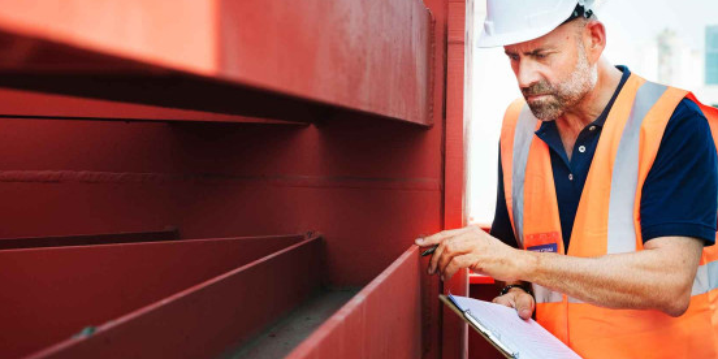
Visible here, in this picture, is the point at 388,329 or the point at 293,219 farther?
the point at 293,219

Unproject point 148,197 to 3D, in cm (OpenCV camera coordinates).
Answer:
(-99, 8, 320)

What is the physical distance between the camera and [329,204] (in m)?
3.07

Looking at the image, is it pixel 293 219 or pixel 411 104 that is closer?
pixel 411 104

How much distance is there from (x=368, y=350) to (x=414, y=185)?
135 cm

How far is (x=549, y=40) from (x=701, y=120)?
0.59 meters

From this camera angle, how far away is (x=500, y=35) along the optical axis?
2.53 meters

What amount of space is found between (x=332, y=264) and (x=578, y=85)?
134 centimetres

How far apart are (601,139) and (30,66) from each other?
1.92m

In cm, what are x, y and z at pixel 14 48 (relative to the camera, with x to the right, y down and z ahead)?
(-46, -17, 90)

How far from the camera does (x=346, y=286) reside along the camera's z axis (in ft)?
10.2

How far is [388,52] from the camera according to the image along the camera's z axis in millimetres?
2118

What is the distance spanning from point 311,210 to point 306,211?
3 cm

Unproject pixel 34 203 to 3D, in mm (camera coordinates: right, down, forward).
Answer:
(-1548, 115, 3230)

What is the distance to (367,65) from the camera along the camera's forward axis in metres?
1.89

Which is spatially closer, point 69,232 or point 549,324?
point 549,324

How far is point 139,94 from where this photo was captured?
1.64 metres

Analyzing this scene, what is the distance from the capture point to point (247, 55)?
45.4 inches

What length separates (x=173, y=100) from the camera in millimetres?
1806

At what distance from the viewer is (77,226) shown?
3.24 m

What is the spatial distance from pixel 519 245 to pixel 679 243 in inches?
29.0

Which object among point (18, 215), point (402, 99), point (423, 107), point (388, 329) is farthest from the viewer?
point (18, 215)

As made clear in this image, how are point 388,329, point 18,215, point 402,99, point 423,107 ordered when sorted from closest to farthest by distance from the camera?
point 388,329, point 402,99, point 423,107, point 18,215
